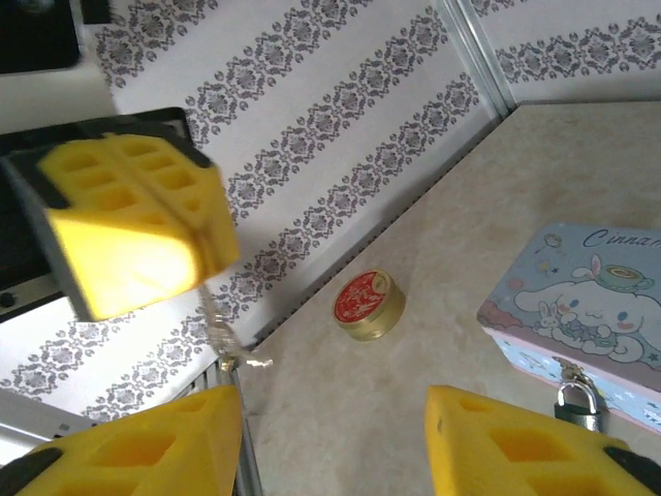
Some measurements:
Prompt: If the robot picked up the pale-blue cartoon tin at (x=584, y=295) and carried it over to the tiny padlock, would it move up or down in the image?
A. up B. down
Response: B

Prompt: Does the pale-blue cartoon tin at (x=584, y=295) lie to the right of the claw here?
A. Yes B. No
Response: A

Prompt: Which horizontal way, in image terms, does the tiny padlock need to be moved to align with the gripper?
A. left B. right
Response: A

